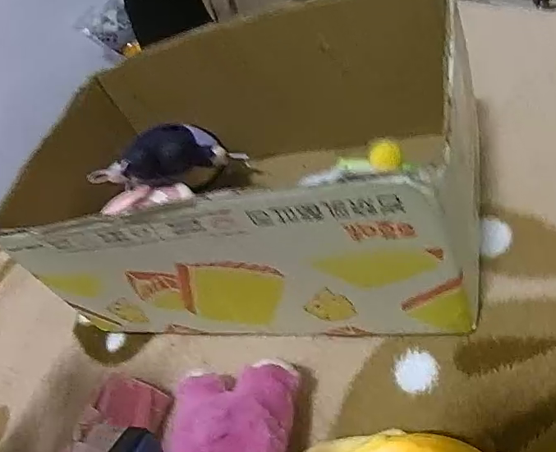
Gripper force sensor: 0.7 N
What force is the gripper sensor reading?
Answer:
0.7 N
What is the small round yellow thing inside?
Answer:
The open cardboard box
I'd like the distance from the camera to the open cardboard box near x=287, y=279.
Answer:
Approx. 0.22 metres
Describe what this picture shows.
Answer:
An open cardboard box with a dark rounded item and a few other things in it stands on a brown and tan patterned rug, with a fuzzy pink item and other objects in front of it.
